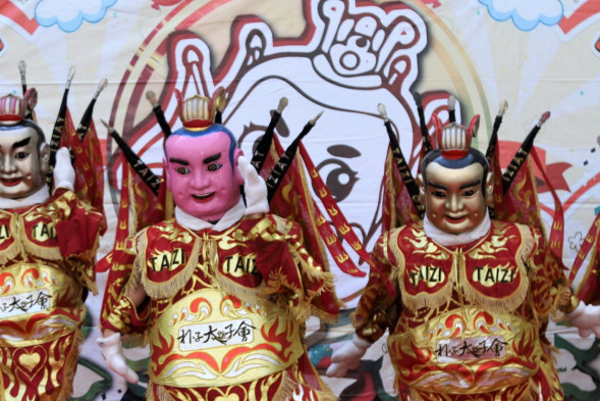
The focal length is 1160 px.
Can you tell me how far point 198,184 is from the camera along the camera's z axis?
12.3ft

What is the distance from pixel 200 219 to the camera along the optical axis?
3.84 m

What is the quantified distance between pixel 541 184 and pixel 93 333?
85.3 inches

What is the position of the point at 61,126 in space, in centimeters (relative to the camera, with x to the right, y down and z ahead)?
(-95, -30, 455)

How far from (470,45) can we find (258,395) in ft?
7.92

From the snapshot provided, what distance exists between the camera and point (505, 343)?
4034mm

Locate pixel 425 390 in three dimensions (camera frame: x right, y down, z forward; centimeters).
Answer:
(43, 66, 410)

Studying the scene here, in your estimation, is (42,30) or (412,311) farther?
(42,30)

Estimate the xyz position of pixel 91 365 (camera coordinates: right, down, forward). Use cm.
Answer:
(-97, 77, 536)

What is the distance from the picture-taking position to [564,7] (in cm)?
544

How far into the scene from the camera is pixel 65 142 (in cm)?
459

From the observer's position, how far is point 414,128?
545cm

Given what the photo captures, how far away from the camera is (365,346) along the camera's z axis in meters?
4.35

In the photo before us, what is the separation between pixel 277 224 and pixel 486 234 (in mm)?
832

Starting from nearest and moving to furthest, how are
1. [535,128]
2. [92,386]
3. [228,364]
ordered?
[228,364], [535,128], [92,386]

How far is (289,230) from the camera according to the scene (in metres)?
3.81

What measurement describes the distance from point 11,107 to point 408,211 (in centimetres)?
158

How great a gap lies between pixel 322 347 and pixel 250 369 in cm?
183

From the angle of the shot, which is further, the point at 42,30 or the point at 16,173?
the point at 42,30

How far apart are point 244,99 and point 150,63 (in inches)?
18.7

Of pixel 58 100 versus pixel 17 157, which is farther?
pixel 58 100

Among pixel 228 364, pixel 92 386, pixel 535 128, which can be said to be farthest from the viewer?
pixel 92 386

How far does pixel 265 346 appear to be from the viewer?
3.67 metres
